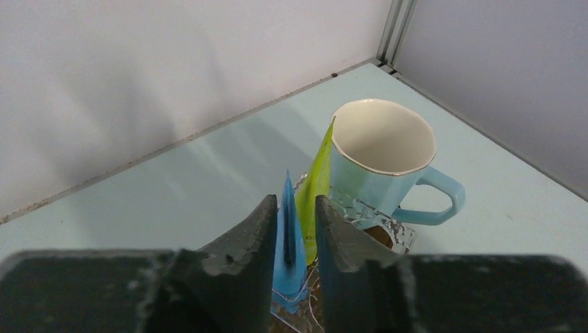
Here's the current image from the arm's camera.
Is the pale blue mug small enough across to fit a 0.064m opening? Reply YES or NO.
NO
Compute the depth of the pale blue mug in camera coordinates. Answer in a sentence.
The camera is 0.264m from the pale blue mug.
